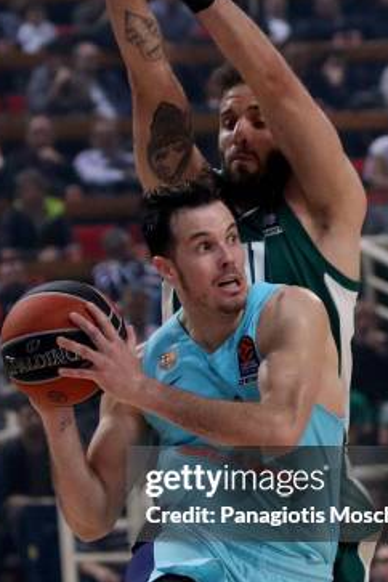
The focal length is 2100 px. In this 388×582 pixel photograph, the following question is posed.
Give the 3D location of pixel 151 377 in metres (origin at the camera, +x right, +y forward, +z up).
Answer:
(-0.11, 5.53, -0.23)

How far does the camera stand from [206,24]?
618 cm

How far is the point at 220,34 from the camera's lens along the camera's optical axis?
609 cm

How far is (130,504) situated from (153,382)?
1199mm

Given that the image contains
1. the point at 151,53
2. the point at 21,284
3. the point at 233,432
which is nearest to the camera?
the point at 233,432

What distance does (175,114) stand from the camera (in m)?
6.52

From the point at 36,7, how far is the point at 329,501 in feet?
42.5

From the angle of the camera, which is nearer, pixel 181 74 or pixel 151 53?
pixel 151 53

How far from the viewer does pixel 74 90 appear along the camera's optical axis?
17.2 m

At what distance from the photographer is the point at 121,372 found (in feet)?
17.4

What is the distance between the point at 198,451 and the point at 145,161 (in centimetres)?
121

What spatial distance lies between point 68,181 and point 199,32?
2.83m

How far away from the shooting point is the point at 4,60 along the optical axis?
18.0m

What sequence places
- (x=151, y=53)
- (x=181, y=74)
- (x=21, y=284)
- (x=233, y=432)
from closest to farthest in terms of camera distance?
(x=233, y=432), (x=151, y=53), (x=21, y=284), (x=181, y=74)

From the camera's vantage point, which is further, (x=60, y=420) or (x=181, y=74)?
(x=181, y=74)

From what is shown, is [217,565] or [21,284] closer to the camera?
[217,565]

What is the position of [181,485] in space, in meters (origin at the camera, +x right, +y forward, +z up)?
(-0.03, 5.66, -0.52)

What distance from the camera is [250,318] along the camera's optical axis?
5.63m

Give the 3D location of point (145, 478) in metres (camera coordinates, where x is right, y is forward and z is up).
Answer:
(-0.14, 5.82, -0.52)

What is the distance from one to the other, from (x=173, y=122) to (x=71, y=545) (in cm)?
605

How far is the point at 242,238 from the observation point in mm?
6175

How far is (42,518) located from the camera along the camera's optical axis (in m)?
12.2

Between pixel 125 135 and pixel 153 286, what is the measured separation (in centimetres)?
351
